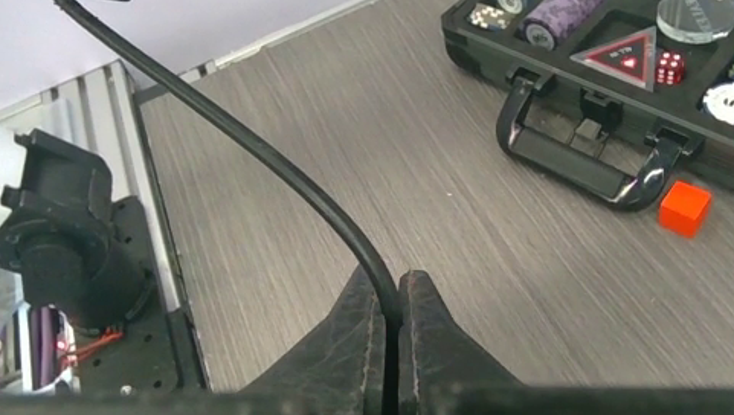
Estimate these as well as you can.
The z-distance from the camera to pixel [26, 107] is 71.6 cm.
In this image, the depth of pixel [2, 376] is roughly 51.2 cm.
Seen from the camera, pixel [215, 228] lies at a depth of 55.5 cm.
